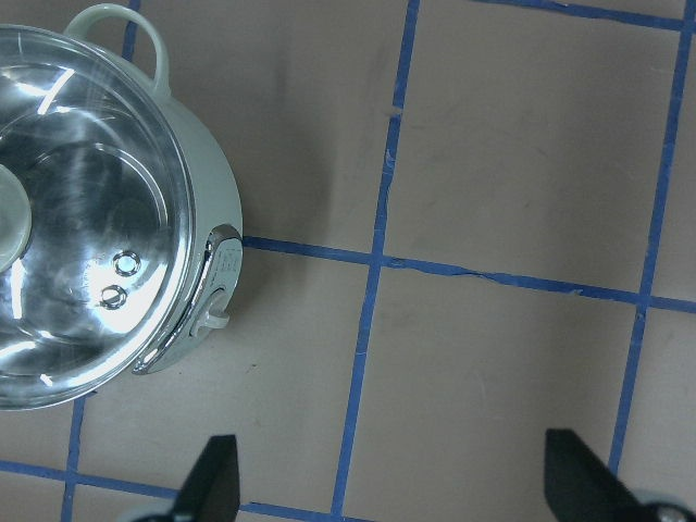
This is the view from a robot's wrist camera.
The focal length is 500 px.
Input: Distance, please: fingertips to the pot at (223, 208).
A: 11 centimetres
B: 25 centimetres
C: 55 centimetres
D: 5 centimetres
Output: B
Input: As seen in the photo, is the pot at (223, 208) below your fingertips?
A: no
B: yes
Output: A
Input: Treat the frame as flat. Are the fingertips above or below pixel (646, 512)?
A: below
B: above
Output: B
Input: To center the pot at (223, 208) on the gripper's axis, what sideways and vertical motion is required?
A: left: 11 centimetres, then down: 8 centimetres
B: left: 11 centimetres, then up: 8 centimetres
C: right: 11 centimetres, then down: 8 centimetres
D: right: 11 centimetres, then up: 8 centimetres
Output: B
